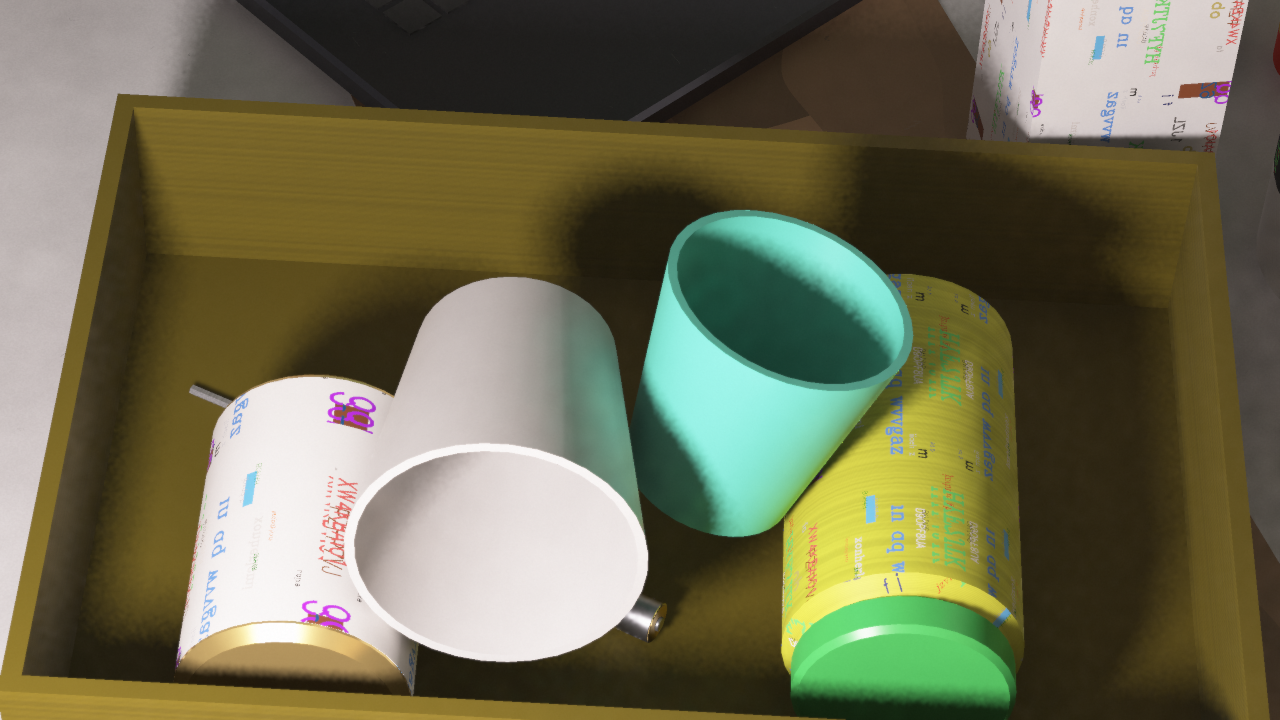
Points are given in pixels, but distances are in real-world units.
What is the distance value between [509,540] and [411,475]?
0.038 meters

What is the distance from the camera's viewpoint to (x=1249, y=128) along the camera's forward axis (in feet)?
4.508

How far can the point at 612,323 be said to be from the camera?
128.8 cm

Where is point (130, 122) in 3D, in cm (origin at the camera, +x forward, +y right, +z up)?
(124.5, -17.5, 8.2)

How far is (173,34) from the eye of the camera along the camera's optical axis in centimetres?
138.8

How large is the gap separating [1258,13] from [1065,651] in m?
0.338

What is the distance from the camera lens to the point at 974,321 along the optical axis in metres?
1.199

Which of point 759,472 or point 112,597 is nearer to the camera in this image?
point 759,472

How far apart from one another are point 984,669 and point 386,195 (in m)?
0.295

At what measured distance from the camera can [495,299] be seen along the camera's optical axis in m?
1.132

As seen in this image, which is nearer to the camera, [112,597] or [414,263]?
[112,597]

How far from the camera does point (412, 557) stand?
1132 millimetres

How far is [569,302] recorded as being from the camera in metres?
1.140

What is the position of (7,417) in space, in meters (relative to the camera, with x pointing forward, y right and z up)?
(1.253, -0.218, -0.020)

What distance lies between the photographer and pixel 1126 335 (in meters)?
1.293

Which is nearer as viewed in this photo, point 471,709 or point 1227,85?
point 471,709

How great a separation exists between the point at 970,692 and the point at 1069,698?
6.7cm
